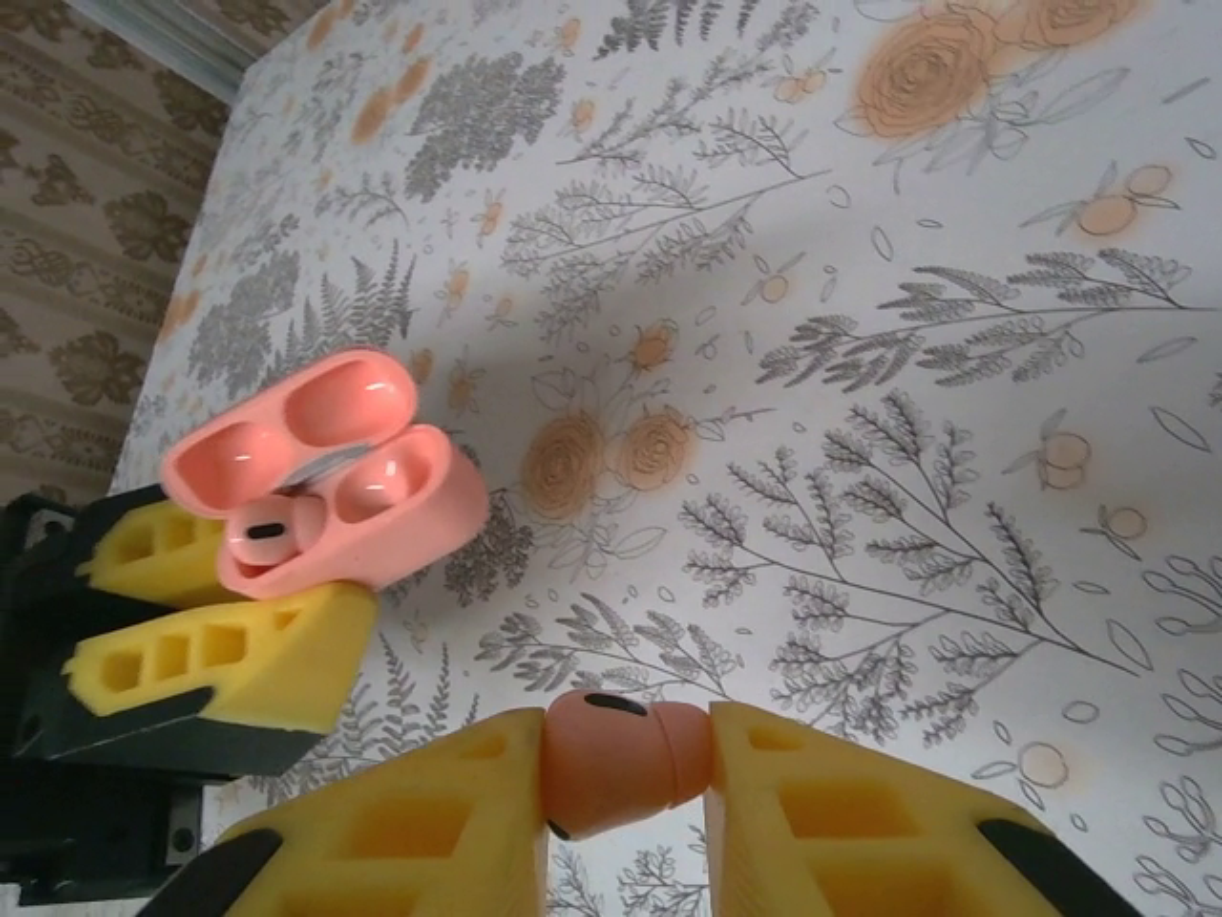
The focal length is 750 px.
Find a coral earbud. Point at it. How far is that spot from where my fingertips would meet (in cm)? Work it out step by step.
Where the fingertips would meet: pixel (626, 742), depth: about 9.3 cm
Coral earbud: pixel (621, 763), depth: about 8.0 cm
Forward = object depth - fingertip depth = 8.0 - 9.3 = -1.3 cm
Right of the fingertips: about -0.1 cm
Down from the fingertips: about -0.3 cm
Distance = sqrt(forward^2 + right^2 + down^2) = sqrt((-1.3)^2 + (-0.1)^2 + (-0.3)^2) = 1.3 cm
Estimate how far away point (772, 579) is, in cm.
20.9
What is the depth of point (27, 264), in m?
0.619
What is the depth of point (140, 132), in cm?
68.5
